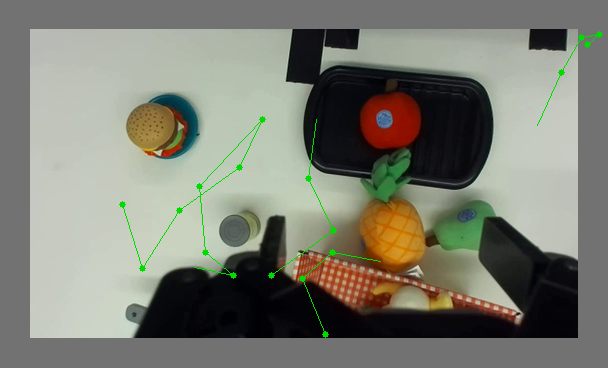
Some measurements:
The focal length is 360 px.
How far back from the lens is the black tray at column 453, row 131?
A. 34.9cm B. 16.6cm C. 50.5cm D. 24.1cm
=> C
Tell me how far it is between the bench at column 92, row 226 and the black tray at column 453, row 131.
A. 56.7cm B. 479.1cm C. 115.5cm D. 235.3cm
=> A
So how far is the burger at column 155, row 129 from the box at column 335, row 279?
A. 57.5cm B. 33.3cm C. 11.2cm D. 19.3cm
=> B
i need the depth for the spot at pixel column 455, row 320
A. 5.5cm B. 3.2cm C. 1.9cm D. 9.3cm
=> D
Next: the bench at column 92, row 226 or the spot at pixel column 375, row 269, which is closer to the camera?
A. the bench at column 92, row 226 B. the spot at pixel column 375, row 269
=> B
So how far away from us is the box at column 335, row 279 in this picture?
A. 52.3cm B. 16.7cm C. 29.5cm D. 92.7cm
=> A
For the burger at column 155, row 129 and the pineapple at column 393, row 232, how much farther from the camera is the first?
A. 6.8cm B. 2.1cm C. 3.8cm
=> A
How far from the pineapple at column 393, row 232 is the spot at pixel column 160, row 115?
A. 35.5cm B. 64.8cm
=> A
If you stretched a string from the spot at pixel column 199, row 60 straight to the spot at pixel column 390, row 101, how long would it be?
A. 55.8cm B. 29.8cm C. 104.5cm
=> B
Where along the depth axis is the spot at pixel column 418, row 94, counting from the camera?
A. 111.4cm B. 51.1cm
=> B
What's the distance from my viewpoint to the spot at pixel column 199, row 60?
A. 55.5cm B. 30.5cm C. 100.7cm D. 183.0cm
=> A
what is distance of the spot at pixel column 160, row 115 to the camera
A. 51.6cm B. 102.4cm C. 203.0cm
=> A
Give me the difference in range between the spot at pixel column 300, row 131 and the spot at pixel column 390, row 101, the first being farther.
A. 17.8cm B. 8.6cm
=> B
